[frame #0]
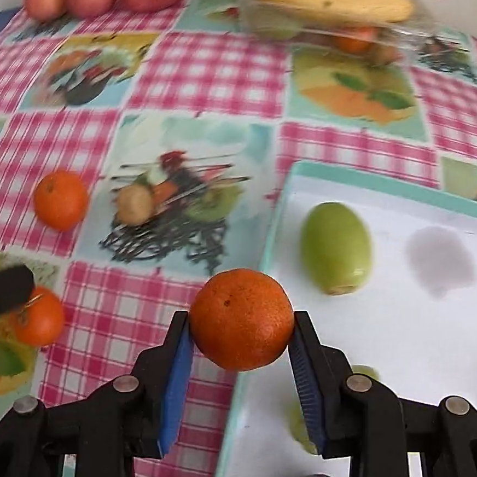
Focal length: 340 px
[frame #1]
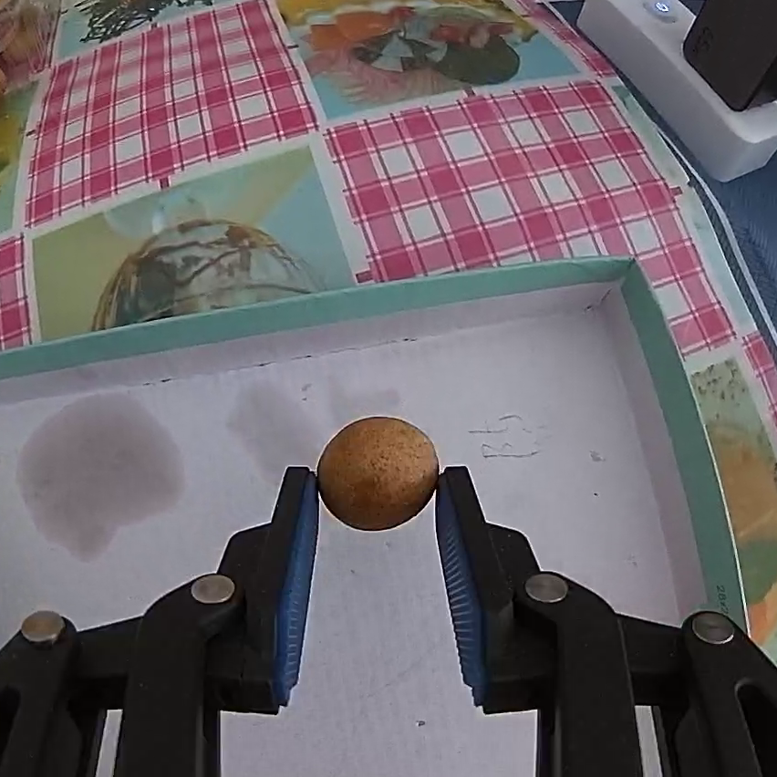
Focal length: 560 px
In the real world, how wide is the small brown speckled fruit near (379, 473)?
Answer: 26 mm
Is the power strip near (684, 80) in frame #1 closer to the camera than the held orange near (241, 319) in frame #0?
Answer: no
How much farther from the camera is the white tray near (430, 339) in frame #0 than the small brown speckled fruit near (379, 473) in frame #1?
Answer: 57 mm
